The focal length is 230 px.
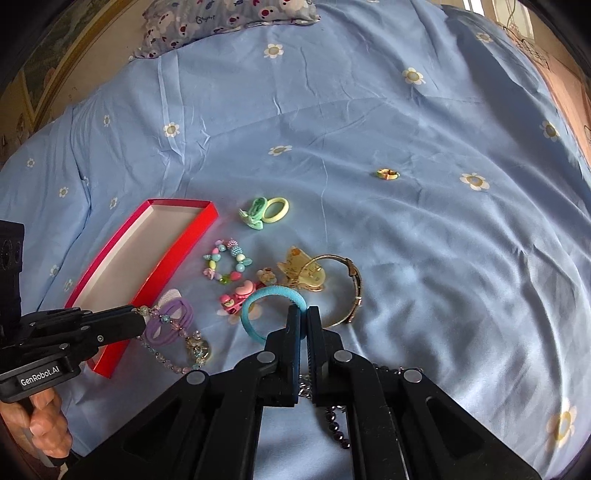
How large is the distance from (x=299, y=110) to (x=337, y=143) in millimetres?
145

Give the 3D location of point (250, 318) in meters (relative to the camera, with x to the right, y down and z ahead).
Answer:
(-0.045, 0.060, 0.196)

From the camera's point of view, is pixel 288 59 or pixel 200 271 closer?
pixel 200 271

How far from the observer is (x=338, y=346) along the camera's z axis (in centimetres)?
8.8

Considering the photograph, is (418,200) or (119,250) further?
(119,250)

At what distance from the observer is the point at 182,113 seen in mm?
456

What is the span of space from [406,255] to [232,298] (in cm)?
16.6

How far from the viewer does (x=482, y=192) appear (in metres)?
0.213

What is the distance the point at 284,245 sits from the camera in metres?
0.242

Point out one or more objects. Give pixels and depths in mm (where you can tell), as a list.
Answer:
- small ring (387, 173)
- patterned pillow (229, 16)
- blue hair tie (258, 301)
- blue flowered bedsheet (406, 240): 198 mm

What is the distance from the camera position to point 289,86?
1.322ft

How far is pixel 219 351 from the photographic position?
0.571 ft

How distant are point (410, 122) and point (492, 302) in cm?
35.9

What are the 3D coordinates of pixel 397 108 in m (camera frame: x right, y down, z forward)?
(0.194, -0.286, 0.355)

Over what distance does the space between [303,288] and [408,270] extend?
0.094 metres

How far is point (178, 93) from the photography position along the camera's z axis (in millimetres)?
431

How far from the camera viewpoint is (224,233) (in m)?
0.287

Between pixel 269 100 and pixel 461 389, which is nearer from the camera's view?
pixel 461 389
